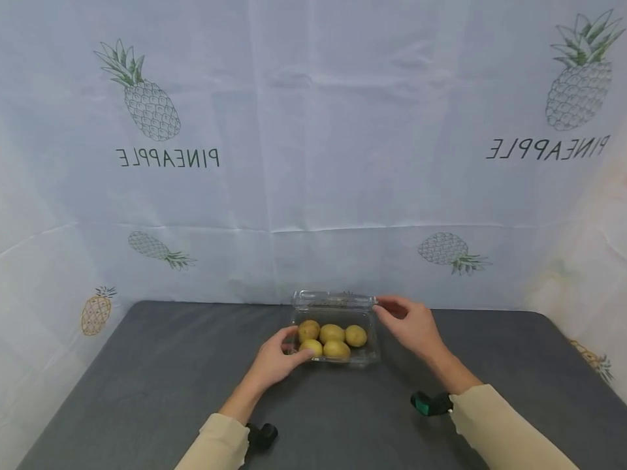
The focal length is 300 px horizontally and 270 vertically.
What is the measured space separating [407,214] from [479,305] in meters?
0.332

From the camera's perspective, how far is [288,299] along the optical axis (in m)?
0.713

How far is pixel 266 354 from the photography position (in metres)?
0.525

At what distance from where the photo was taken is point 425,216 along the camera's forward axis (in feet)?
1.975

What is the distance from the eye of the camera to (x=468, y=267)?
68.1 cm

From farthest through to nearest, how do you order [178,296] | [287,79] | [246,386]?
[178,296]
[246,386]
[287,79]

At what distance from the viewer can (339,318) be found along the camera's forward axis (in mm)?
673

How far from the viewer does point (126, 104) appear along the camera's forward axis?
1.433ft

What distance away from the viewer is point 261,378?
1.601ft

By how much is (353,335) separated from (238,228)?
1.137 feet

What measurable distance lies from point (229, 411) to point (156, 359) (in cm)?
25.7

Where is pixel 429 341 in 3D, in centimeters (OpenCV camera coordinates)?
(18.0, 18.7, 50.5)

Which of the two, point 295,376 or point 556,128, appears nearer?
point 556,128

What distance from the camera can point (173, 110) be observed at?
44.2 centimetres

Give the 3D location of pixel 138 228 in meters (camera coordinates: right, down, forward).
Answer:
(-0.370, -0.015, 0.592)

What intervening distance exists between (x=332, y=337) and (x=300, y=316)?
0.081 meters

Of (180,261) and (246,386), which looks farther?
(180,261)

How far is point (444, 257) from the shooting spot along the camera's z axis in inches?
26.18

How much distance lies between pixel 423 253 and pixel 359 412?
0.355m

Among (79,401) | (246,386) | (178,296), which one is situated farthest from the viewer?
(178,296)

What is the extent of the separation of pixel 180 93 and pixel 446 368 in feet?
1.980

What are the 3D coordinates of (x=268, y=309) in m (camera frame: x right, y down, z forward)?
(-0.116, 0.212, 0.762)

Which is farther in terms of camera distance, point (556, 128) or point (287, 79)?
point (556, 128)
